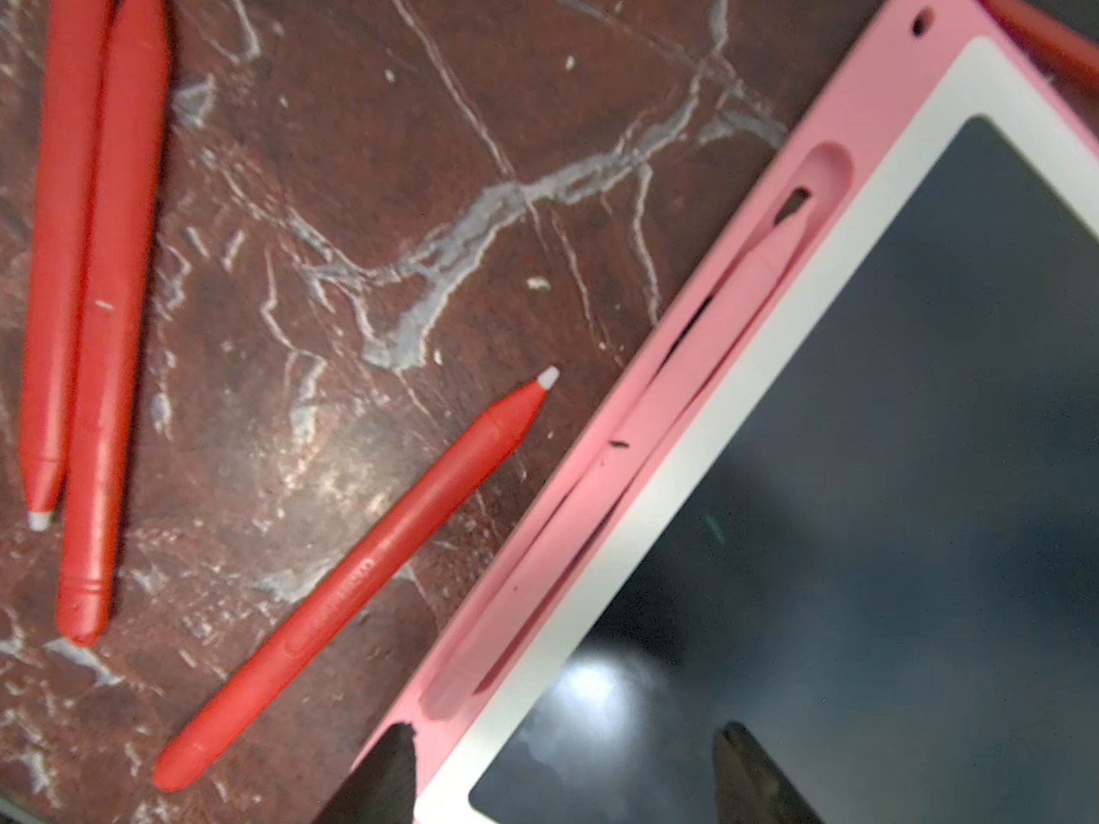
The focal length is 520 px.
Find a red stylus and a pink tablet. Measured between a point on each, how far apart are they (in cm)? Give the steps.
Red stylus: at (491, 440), depth ≈ 10.1 cm
Pink tablet: at (922, 517), depth ≈ 11.1 cm
Gap across the image ≈ 9.2 cm
Depth gap = 11.1 - 10.1 = 1.0 cm
Distance = sqrt(gap across the image^2 + depth gap^2) = sqrt(9.2^2 + 1.0^2) = 9.3 cm
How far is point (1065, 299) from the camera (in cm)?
10.4
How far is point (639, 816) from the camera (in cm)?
12.0
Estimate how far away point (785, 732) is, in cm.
11.9
